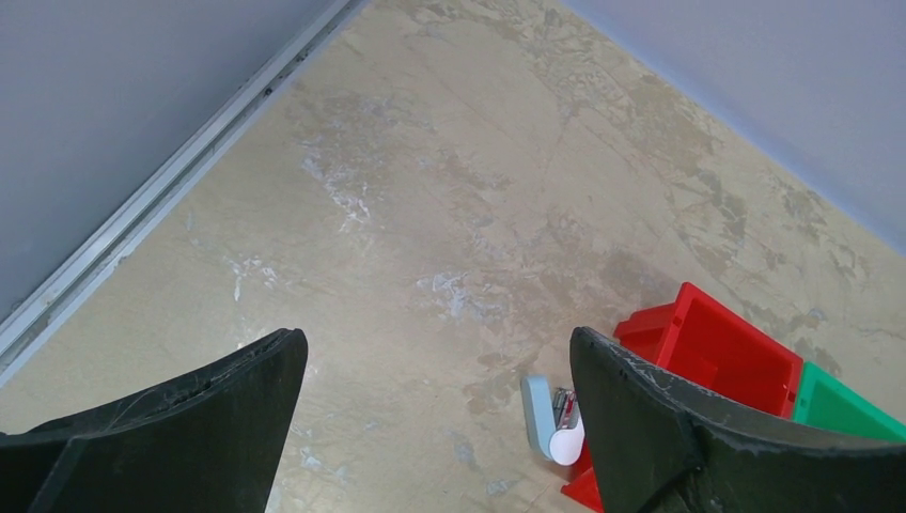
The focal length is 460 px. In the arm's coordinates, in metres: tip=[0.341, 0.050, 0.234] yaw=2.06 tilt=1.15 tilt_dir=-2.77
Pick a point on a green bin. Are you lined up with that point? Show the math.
Green bin: at (831, 408)
Where the gripper would land if lowered vertically: (374, 377)
Gap right in the picture ≈ 0.374 m
Gap up in the picture ≈ -0.023 m
Picture right, in the arm's axes = (cos(yaw), sin(yaw)) = (cos(2.06), sin(2.06)) = (-0.470, 0.883)
Picture up, in the arm's axes = (-sin(yaw), cos(yaw)) = (-0.883, -0.470)
Move = gap right · picture right + gap up · picture up = 0.374 · (-0.470, 0.883) + (-0.023) · (-0.883, -0.470) = (-0.155, 0.341) m
Goal = tip + move = (0.341, 0.050) + (-0.155, 0.341) = (0.186, 0.391) m
Distance to move = √((-0.155)² + 0.341²) = 0.375 m
Lined up (within 0.02 m)? 0.375 ≥ 0.02, so no
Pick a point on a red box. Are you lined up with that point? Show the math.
Red box: at (703, 344)
Where the gripper would land if lowered vertically: (374, 377)
Gap right in the picture ≈ 0.280 m
Gap up in the picture ≈ 0.030 m
Picture right, in the arm's axes = (cos(yaw), sin(yaw)) = (cos(2.06), sin(2.06)) = (-0.470, 0.883)
Picture up, in the arm's axes = (-sin(yaw), cos(yaw)) = (-0.883, -0.470)
Move = gap right · picture right + gap up · picture up = 0.280 · (-0.470, 0.883) + 0.030 · (-0.883, -0.470) = (-0.158, 0.233) m
Goal = tip + move = (0.341, 0.050) + (-0.158, 0.233) = (0.183, 0.283) m
Distance to move = √((-0.158)² + 0.233²) = 0.282 m
Lined up (within 0.02 m)? 0.282 ≥ 0.02, so no
